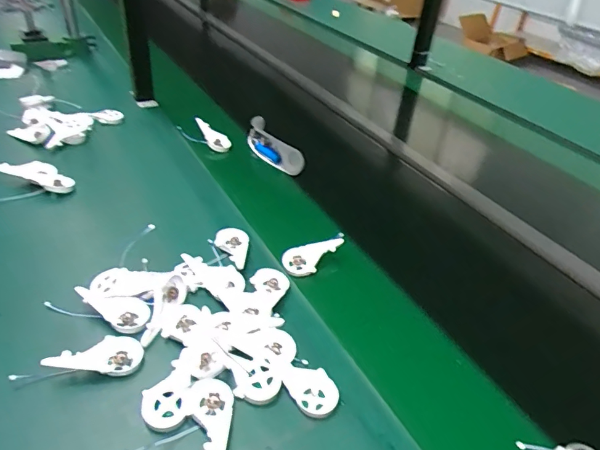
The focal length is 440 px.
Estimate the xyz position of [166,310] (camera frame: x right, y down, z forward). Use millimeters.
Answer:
(-168, 107, 553)

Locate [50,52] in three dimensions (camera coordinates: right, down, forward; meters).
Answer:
(-0.779, -0.539, 1.372)

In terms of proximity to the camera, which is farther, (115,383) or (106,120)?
(106,120)

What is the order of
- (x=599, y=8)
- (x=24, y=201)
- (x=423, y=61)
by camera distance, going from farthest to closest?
(x=423, y=61), (x=24, y=201), (x=599, y=8)

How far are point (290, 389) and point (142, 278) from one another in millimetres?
249

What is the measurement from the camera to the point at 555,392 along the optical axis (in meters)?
1.42

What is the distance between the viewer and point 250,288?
582 mm

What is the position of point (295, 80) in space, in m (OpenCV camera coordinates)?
(-0.022, -0.687, 2.092)

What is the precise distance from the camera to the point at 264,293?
0.58 meters

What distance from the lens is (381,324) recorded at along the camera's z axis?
0.59m

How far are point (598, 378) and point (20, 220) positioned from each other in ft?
5.13

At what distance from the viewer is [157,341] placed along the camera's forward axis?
1.710 ft

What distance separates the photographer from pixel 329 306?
2.031 feet

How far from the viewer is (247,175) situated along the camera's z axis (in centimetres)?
90.8

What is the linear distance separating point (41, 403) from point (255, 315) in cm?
24.8

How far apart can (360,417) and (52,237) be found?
0.59 meters

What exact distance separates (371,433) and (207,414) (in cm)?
17.0

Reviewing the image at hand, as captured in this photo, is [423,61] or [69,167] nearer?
[69,167]

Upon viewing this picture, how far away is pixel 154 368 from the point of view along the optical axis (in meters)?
0.50

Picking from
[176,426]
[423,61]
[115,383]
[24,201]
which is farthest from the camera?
[423,61]

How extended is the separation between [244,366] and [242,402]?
0.04 metres

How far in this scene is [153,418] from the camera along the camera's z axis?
44.0 centimetres

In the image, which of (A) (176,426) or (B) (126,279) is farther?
(B) (126,279)
